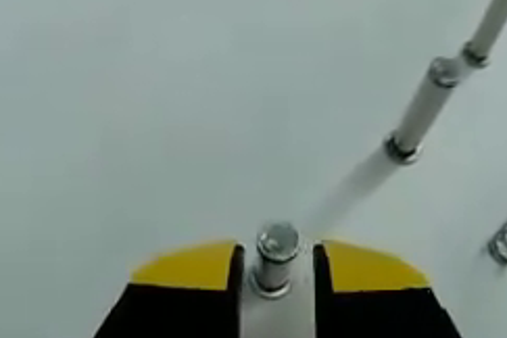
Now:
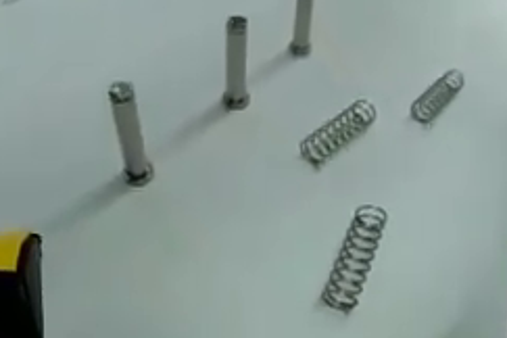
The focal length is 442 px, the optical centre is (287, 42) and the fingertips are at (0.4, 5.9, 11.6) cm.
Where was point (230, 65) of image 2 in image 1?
[403, 115]
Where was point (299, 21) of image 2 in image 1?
[486, 26]
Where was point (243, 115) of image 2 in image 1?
[412, 171]
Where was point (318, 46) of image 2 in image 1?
[491, 48]
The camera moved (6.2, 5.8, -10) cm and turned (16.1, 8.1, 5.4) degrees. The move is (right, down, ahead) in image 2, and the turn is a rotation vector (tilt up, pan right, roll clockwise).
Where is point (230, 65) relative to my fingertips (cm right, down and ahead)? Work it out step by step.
Match in image 1: (403, 115)
Lens distortion: small
With the camera's turn undone = (403, 115) rotated by (-16.1, -8.1, -5.4) degrees = (358, 239)
Parallax in y = 239 − 65 = 174 px
Pixels from centre = 239 − 42 = 197 px
Depth = (focal length × move down − pixels from centre × move ahead) / parallax = (442 × 5.8 − 197 × (-10)) / 174 = (2563.6 − (-1970)) / 174 = 4533.6 / 174 = 26.1 cm
Right of the camera = (x − centre x) × depth / focal length = (230 − 287) × 26.1 / 442 = -3.4 cm
Down from the camera = (y − centre y) × depth / focal length = (65 − 42) × 26.1 / 442 = 1.4 cm
From the fingertips = (right, down, depth) − fingertips = (-3.4, 1.4, 26.1) − (0.4, 5.9, 11.6) = (-3.8, -4.5, 14.5) cm
Would the fingertips close on that exact spot? no
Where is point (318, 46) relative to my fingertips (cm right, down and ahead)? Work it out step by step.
Match in image 1: (491, 48)
Lens distortion: too large to triangulate
Estimated depth ≈ 33.6 cm
Right of the camera = (x − centre x) × depth / focal length = (318 − 287) × 33.6 / 442 = 2.4 cm
Down from the camera = (y − centre y) × depth / focal length = (46 − 42) × 33.6 / 442 = 0.3 cm
From the fingertips = (right, down, depth) − fingertips = (2.4, 0.3, 33.6) − (0.4, 5.9, 11.6) = (2.0, -5.6, 22.0) cm
Would the fingertips close on that exact spot? no
